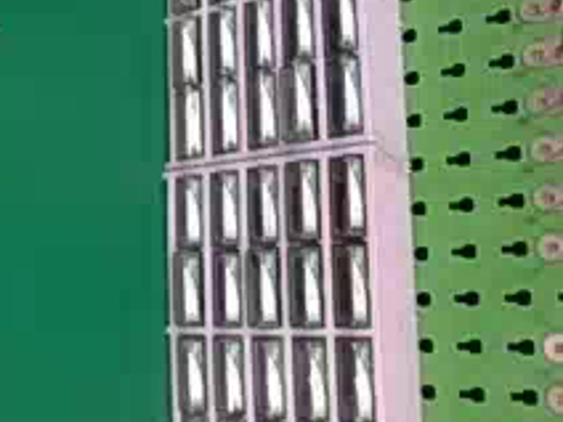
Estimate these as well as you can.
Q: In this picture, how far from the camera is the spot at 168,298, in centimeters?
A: approximately 58.2 cm
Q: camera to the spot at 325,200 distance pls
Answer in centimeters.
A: approximately 51.9 cm
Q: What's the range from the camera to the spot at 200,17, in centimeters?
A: approximately 60.3 cm
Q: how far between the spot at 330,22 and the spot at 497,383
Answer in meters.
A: approximately 0.395 m
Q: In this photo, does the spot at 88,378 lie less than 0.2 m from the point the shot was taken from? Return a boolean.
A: false
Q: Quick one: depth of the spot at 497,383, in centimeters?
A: approximately 58.4 cm
